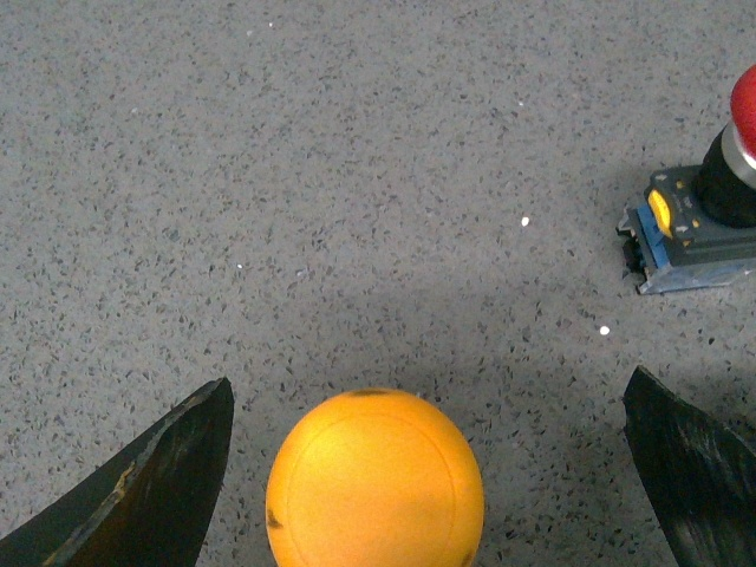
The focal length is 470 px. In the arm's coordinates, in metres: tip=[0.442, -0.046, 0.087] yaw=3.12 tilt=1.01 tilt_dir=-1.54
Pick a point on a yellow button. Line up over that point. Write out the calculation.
Yellow button: pixel (376, 478)
Spot straight below the gripper: (418, 389)
Gap right in the image ≈ -0.009 m
Gap up in the image ≈ -0.019 m
Image right, in the arm's axes = (cos(yaw), sin(yaw)) = (cos(3.12), sin(3.12)) = (-1.000, 0.022)
Image up, in the arm's axes = (-sin(yaw), cos(yaw)) = (-0.022, -1.000)
Move = gap right × image right + gap up × image up = -0.009 × (-1.000, 0.022) + (-0.019) × (-0.022, -1.000) = (0.009, 0.019) m
Target = tip + move = (0.442, -0.046) + (0.009, 0.019) = (0.451, -0.027) m
Distance to move = √(0.009² + 0.019²) = 0.021 m
Lined up before the move (within 0.02 m)? 0.021 ≥ 0.02, so no
